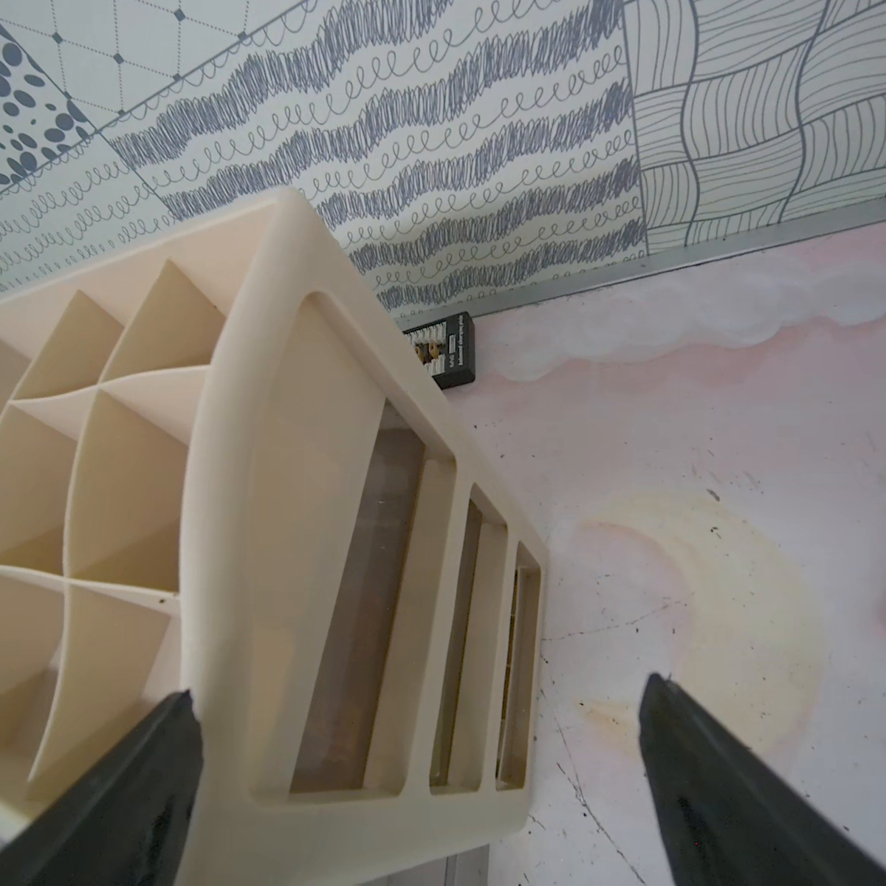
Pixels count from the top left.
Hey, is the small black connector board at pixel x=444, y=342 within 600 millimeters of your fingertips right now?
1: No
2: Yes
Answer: 2: Yes
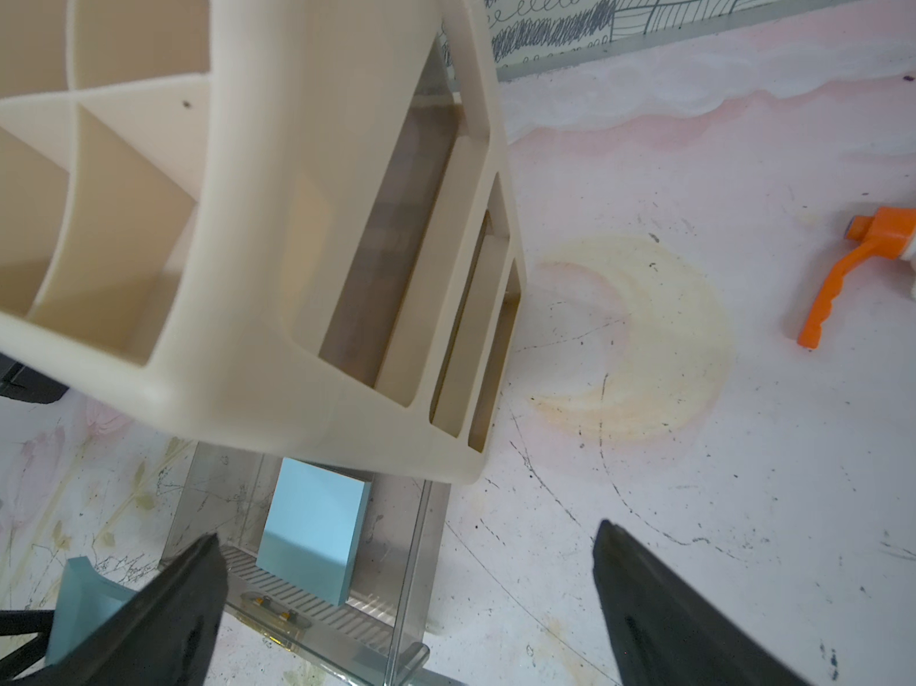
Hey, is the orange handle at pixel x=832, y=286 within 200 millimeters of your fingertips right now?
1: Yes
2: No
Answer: 2: No
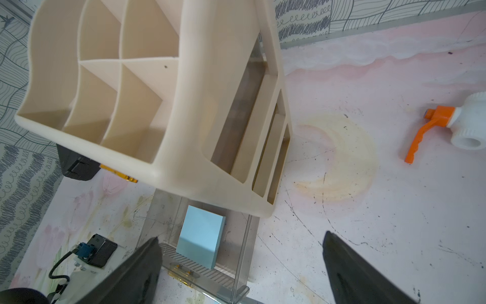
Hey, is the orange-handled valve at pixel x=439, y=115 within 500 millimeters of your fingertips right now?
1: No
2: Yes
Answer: 2: Yes
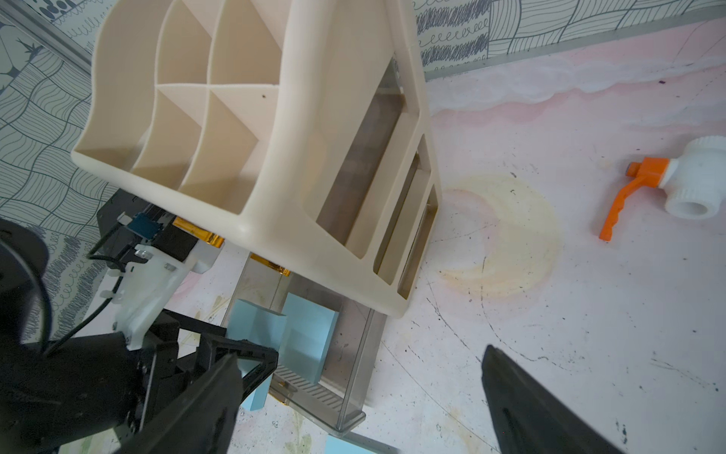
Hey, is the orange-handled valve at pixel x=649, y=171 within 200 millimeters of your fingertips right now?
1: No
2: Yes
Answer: 1: No
